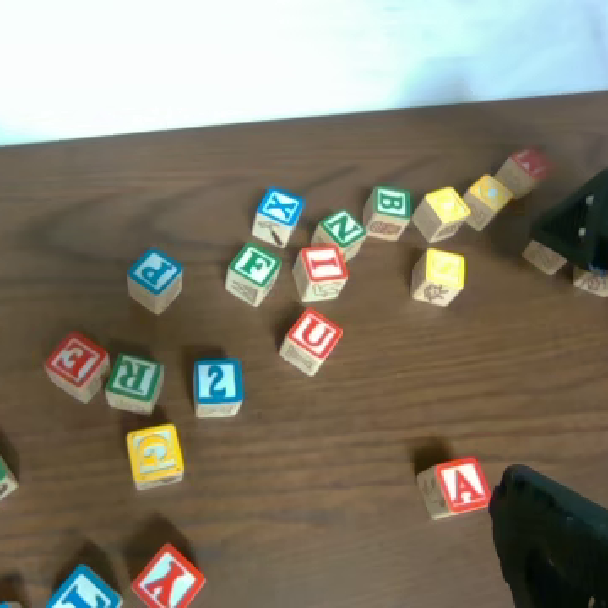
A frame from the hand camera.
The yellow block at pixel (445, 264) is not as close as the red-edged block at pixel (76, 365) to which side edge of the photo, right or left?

Left

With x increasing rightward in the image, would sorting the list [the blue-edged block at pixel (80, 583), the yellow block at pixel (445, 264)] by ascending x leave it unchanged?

Yes

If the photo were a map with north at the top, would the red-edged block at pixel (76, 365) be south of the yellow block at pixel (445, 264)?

Yes

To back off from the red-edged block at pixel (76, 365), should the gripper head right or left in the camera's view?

Right

